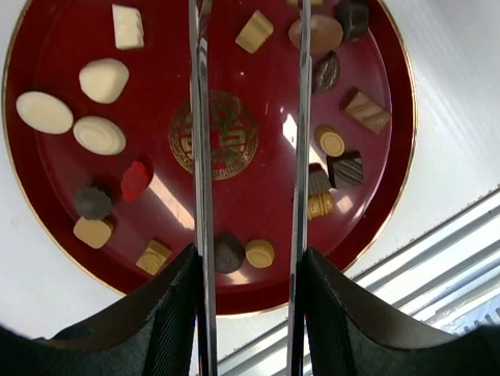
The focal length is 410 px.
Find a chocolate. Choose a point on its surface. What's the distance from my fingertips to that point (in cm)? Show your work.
Where the fingertips would meet: at (250, 256), depth ≈ 14.9 cm
Chocolate: at (103, 80), depth ≈ 28.9 cm
Ahead = object depth − fingertip depth = 28.9 − 14.9 = 14.0 cm
Right of the fingertips ≈ -10.8 cm
Down from the fingertips ≈ -10.8 cm
Straight-line distance = √(ahead² + right² + down²) = √(14.0² + (-10.8)² + (-10.8)²) = 20.7 cm
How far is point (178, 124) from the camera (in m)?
0.32
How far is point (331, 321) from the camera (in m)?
0.09
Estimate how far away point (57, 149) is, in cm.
32.1
